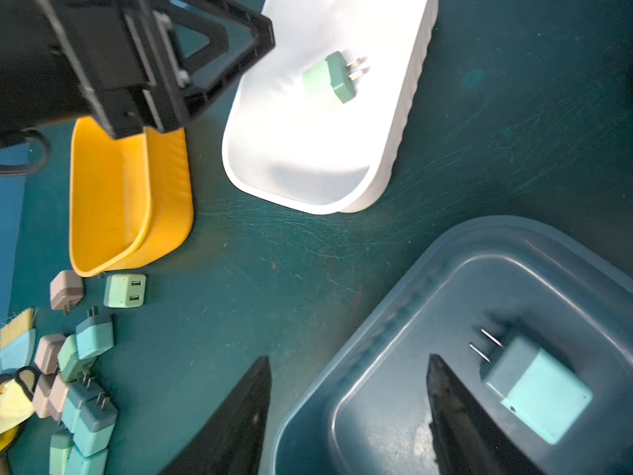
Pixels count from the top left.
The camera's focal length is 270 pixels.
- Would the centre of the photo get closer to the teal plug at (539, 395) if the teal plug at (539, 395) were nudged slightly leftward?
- yes
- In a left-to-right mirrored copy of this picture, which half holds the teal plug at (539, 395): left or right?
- left
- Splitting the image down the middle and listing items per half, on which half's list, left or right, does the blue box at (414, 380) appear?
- right
